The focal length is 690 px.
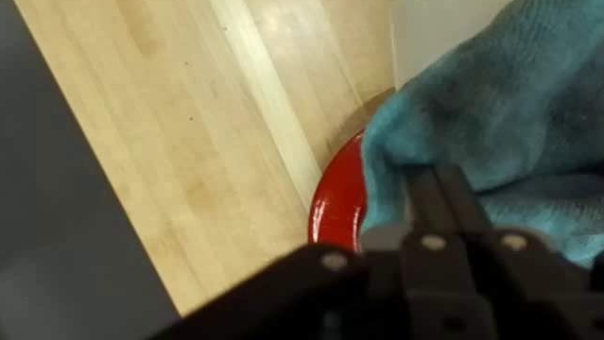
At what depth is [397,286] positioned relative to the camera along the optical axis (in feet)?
0.397

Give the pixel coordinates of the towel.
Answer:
[544,71]

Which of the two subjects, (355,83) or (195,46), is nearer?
(355,83)

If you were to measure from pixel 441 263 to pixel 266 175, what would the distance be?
1.412 ft

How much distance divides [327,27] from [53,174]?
6.411 ft

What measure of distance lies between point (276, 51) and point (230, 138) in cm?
8.7

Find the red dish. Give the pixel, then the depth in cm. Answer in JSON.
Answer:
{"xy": [338, 202], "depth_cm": 50.1}

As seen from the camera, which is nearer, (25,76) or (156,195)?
(156,195)

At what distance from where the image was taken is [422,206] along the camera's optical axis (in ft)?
0.474

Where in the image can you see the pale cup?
(455,0)

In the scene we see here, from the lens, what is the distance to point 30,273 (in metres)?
2.524

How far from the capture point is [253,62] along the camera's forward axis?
1.663ft

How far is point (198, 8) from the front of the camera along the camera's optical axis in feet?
1.659

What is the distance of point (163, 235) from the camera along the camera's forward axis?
0.624 meters

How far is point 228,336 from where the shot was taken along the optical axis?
9.9 centimetres

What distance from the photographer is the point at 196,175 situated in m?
0.578

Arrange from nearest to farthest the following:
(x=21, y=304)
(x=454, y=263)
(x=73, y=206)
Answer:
1. (x=454, y=263)
2. (x=73, y=206)
3. (x=21, y=304)

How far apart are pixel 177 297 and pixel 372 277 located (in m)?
0.550

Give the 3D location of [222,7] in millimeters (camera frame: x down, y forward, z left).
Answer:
(-118, 497, 57)

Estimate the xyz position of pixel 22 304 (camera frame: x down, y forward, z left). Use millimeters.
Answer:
(501, 2629, 1044)
